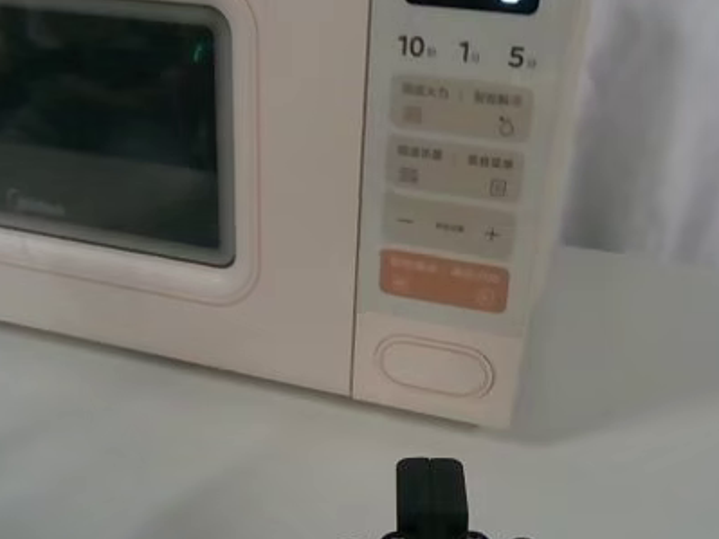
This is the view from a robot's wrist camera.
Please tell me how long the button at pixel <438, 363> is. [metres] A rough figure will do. 0.06
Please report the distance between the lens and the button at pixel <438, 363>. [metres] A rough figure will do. 0.34
